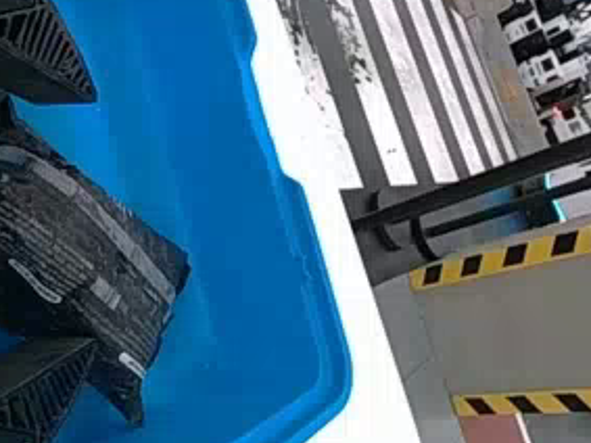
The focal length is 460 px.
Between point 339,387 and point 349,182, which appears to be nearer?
point 339,387

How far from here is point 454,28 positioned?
5.35m

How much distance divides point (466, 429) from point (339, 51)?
2.06 metres

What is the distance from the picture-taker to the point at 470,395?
86.01 inches

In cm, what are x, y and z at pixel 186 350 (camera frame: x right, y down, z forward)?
(-6.0, 7.1, 24.7)

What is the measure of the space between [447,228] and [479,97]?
10.554ft

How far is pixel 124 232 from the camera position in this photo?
187 mm

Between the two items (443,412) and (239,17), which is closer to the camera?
(239,17)

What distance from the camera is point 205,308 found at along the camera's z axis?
0.838 feet

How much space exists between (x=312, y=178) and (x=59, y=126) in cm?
22.8

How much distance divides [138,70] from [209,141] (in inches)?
2.76

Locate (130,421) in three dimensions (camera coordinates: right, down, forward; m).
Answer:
(-0.073, 0.088, 0.194)

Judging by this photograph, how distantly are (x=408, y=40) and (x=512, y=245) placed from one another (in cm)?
222.3

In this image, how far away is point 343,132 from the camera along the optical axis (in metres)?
2.28

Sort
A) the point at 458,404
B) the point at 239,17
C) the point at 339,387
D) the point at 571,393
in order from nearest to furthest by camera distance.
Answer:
the point at 339,387 → the point at 239,17 → the point at 571,393 → the point at 458,404

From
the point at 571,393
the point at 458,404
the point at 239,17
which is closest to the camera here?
the point at 239,17

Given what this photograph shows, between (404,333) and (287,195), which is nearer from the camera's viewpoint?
(287,195)

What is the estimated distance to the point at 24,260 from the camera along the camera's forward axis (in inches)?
5.89

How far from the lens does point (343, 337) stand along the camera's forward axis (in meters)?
0.24

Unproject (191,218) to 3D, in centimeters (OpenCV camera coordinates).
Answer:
(-6.2, -0.2, 26.3)

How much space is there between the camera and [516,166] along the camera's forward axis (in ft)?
4.34

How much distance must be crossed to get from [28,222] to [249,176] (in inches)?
4.87

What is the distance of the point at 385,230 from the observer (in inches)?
88.55
